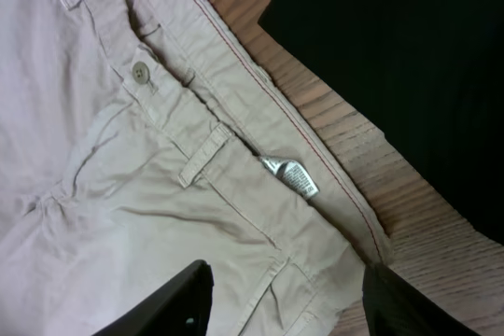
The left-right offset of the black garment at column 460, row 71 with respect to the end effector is 8.7 centimeters right.
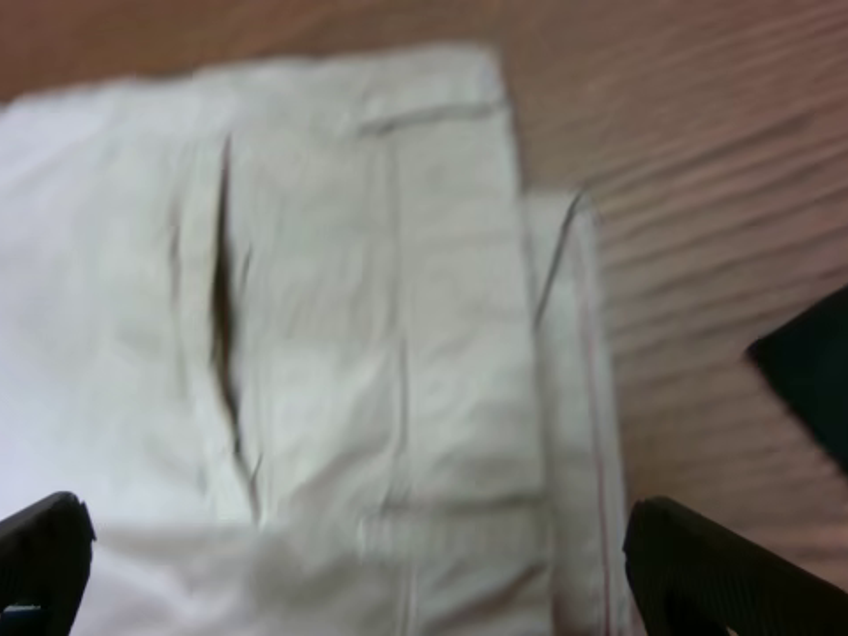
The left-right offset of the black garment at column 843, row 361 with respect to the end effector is 14.1 centimeters right.
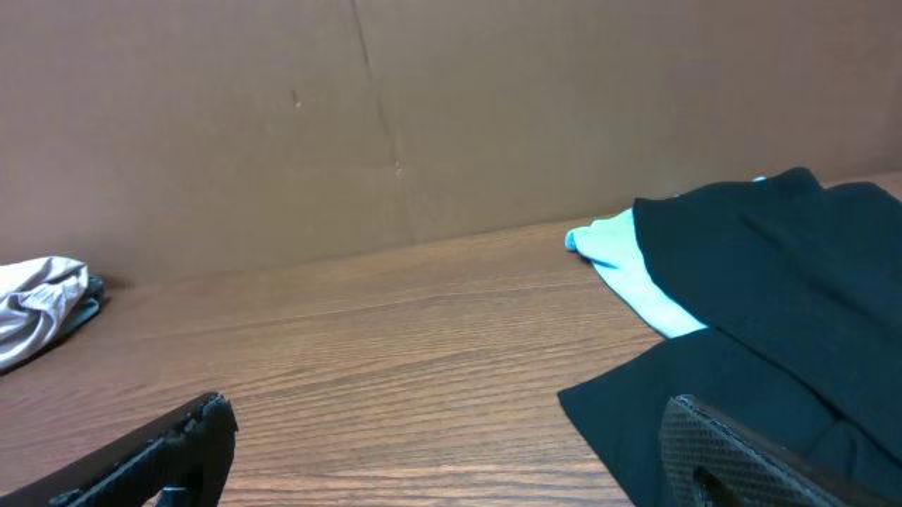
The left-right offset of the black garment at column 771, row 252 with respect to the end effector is 27.8 centimeters right.
